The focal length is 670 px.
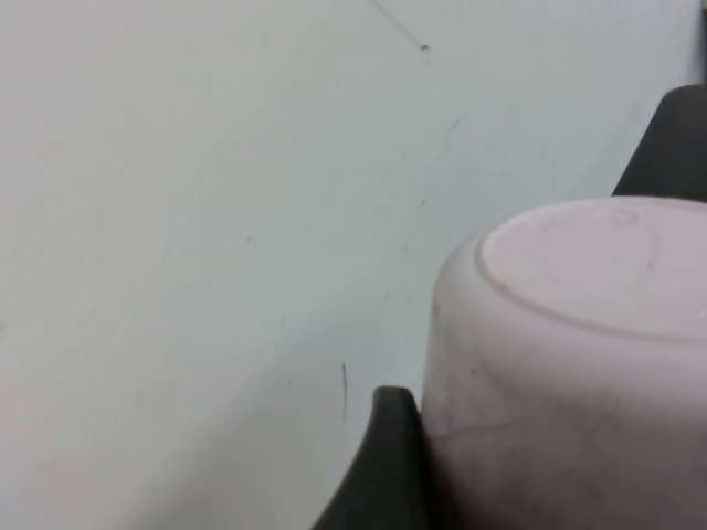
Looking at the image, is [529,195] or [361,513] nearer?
[361,513]

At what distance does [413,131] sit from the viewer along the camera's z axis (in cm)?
28.8

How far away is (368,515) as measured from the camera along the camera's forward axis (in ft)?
0.253

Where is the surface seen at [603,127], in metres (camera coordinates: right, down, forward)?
(0.198, -0.116, 0.543)

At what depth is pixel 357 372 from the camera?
28.1 centimetres

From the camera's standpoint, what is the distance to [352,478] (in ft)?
0.277

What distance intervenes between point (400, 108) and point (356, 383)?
116 millimetres

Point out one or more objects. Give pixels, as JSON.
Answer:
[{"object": "cup", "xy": [574, 353]}]

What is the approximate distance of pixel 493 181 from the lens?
0.370 m

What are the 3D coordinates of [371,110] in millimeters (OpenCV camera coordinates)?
(6, -62, 259)

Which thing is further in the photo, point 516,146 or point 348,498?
point 516,146

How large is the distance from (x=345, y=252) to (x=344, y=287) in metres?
0.014

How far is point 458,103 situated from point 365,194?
0.087 meters

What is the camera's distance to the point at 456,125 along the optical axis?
32.1 cm

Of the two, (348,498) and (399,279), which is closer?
(348,498)

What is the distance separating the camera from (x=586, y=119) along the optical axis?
0.499 m

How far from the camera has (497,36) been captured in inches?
13.49

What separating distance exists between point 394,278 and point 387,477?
211 millimetres
